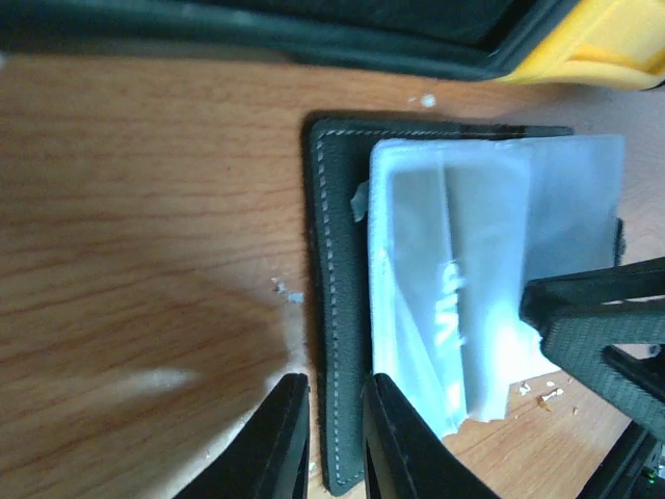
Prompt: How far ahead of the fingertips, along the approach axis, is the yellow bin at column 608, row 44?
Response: That'd be 55 mm.

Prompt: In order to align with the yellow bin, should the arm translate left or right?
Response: Right, I think.

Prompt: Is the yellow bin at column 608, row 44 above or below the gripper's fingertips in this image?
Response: The yellow bin at column 608, row 44 appears above the gripper's fingertips in the image.

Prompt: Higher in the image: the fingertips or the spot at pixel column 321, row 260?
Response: In the image, the spot at pixel column 321, row 260 appears higher than the fingertips.

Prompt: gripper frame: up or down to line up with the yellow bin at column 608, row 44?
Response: To aim directly at the yellow bin at column 608, row 44, the end effector must shift, in its own frame, up.

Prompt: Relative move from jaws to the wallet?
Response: Travel 1 mm to the right, 54 mm up and 29 mm forward.

